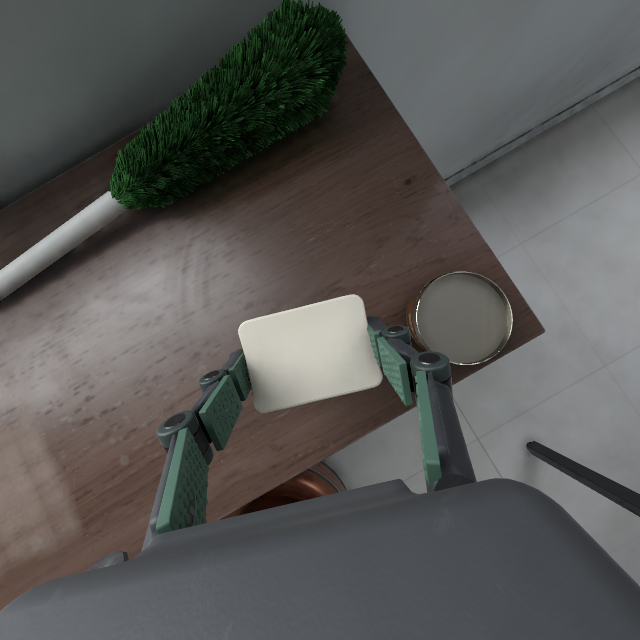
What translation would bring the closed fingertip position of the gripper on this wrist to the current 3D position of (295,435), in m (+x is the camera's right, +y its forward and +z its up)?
(-0.016, 0.073, -0.090)

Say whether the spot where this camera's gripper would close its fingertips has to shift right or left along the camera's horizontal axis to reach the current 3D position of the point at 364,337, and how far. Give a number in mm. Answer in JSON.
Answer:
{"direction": "right", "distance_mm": 39}

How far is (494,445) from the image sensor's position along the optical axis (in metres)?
0.979

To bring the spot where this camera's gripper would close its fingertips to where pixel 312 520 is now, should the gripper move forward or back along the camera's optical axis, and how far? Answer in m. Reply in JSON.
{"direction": "back", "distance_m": 0.127}

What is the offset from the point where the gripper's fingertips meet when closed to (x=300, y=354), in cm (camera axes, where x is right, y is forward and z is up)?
(-0.5, -0.3, 0.2)

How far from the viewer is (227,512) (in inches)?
9.41

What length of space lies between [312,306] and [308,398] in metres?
0.063

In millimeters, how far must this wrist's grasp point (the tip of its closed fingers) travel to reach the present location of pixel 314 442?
120

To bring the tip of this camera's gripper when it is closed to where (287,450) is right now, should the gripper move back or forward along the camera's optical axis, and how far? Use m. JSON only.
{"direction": "forward", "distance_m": 0.072}

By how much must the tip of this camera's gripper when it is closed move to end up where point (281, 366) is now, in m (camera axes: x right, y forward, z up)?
(-0.018, -0.003, -0.006)

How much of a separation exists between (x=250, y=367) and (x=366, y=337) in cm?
8.2

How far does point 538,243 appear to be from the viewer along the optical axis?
103.1 cm

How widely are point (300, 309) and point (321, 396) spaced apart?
0.200 feet

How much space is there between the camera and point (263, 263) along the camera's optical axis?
0.256 metres

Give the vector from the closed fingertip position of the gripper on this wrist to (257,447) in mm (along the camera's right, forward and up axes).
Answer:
(-55, 74, -103)

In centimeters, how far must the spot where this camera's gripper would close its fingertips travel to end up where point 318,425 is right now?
10.8

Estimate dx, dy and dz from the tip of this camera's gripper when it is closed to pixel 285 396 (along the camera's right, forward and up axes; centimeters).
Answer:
(-1.5, -0.5, -2.6)

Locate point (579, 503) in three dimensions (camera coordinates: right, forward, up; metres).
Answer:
(1.024, 0.948, -0.724)

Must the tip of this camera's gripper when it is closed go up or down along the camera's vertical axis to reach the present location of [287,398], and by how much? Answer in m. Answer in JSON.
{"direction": "down", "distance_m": 0.027}

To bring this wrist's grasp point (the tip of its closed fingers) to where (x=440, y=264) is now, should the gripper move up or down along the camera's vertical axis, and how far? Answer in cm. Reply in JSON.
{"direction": "up", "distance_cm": 8.3}
